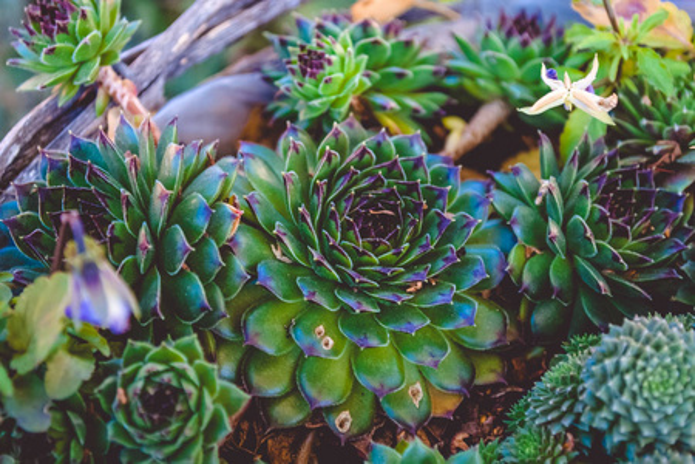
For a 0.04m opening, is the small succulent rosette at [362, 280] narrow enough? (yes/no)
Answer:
No.
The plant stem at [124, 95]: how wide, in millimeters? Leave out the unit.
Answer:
9
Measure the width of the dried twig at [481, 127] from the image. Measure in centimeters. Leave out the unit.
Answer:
1.0
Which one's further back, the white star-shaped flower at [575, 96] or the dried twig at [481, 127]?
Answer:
dried twig
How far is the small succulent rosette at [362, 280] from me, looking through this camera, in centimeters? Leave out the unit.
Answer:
30.4
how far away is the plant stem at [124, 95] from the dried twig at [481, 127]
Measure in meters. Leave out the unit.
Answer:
0.142
